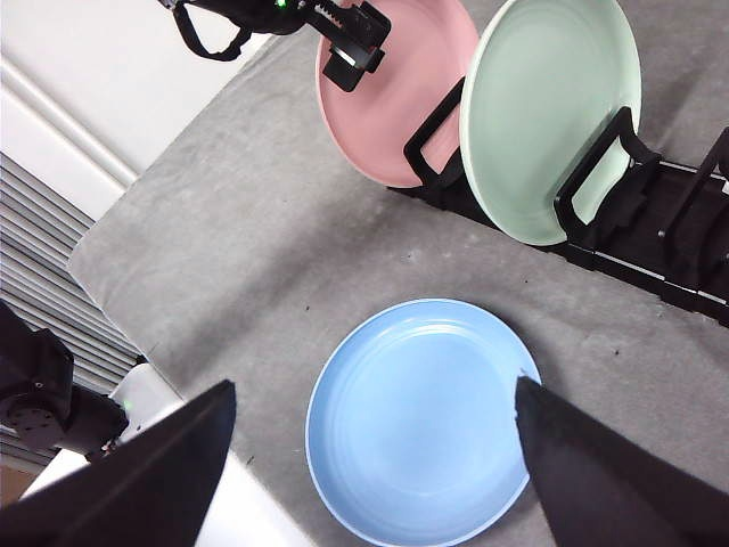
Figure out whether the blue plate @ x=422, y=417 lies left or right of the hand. Right.
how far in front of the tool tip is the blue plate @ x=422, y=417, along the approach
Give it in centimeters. 24.7 cm.
